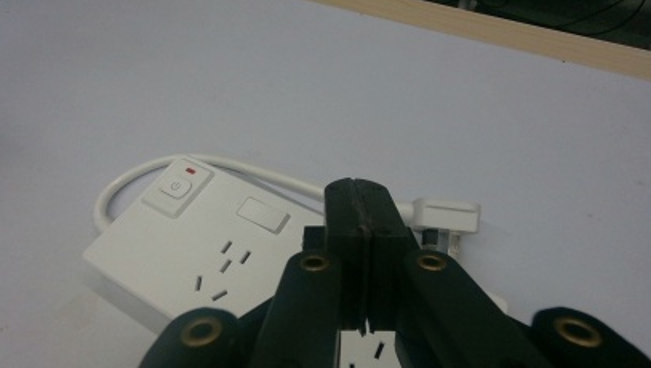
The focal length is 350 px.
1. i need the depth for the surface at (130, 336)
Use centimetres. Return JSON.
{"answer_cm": 18.7}
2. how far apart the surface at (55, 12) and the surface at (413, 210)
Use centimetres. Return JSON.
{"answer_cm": 46.8}
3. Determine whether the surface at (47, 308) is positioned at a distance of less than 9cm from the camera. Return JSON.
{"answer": false}
